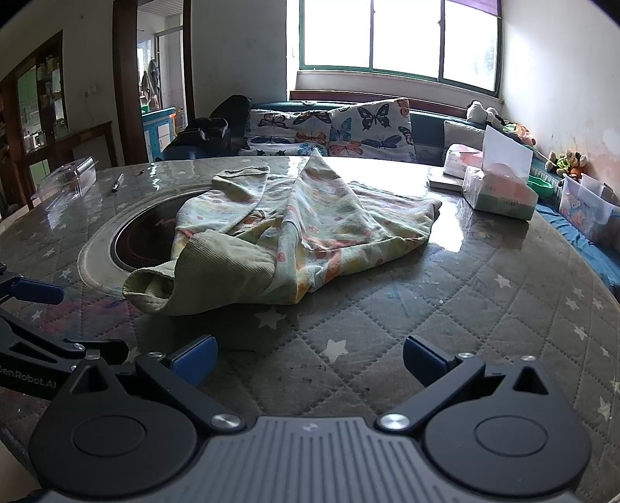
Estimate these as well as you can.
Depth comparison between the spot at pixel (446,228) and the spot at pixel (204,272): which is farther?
the spot at pixel (446,228)

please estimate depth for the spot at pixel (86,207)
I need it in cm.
44.5 cm

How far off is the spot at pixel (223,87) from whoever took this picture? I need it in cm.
187.0 cm

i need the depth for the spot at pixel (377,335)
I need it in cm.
21.2 cm

